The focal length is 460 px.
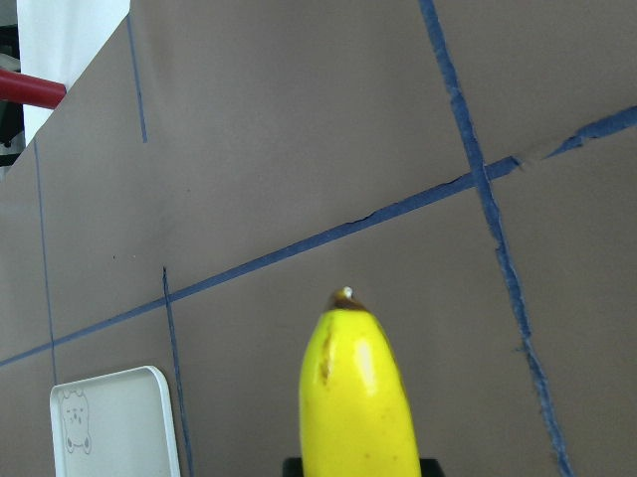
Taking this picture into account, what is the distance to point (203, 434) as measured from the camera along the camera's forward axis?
49.9 centimetres

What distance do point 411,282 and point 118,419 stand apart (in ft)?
1.65

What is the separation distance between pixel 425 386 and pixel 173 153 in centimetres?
39.2

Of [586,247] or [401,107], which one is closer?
[586,247]

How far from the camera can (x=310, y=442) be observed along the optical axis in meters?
0.13

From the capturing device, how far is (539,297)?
27.3 centimetres

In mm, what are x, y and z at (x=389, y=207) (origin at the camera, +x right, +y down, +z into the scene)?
(52, -22, 344)

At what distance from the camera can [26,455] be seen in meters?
0.90

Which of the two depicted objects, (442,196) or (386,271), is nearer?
(442,196)

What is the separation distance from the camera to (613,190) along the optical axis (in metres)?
0.25

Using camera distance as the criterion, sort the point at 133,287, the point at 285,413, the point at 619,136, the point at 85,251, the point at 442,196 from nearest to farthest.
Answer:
the point at 619,136 < the point at 442,196 < the point at 285,413 < the point at 133,287 < the point at 85,251

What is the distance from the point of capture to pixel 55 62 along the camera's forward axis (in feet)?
3.59

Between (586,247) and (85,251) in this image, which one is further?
(85,251)

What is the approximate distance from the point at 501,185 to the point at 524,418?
144 millimetres

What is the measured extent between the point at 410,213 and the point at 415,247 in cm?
2.5

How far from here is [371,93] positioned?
35.6cm

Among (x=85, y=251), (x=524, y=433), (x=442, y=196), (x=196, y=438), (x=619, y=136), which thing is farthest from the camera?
(x=85, y=251)

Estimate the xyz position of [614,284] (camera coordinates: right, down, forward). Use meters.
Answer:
(0.159, 0.026, 0.248)

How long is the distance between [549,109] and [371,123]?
12.8 cm

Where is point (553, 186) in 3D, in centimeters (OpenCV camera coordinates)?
(13.7, -3.0, 26.9)

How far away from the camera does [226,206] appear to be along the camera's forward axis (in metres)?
0.48

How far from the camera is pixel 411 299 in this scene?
0.33 meters

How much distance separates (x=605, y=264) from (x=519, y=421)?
0.11 m
